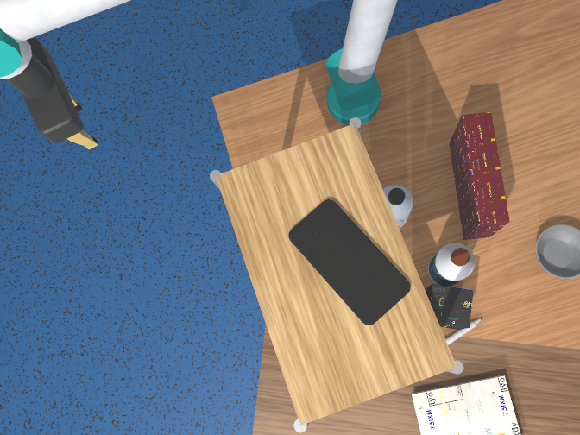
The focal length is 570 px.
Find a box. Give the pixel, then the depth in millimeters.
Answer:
(450, 305), 1001 millimeters

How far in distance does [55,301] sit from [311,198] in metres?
1.752

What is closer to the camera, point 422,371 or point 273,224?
point 422,371

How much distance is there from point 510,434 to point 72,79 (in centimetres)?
213.1

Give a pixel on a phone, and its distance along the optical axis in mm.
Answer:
(349,261), 700 mm

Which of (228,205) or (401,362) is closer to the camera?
(401,362)

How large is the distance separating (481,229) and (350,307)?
457mm

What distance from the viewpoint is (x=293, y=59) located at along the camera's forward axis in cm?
229.7

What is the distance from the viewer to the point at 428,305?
0.686 meters

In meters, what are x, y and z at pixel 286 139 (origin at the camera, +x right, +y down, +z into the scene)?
(-0.008, -0.170, 1.232)

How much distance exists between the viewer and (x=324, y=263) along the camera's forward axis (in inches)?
27.69

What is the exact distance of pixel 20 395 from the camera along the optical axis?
2115mm

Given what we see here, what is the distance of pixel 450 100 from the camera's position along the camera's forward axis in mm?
1209

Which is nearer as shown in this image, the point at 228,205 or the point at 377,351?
the point at 377,351

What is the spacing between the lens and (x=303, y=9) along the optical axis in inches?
92.29

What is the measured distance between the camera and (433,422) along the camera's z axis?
1048mm

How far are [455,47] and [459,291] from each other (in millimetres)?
561

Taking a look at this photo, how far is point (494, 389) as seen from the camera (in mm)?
1049

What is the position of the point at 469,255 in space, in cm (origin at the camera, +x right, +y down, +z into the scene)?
(30.6, 6.4, 95.9)

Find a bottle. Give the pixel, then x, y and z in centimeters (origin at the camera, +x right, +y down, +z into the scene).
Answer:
(451,264), at (28.3, 8.2, 98.2)
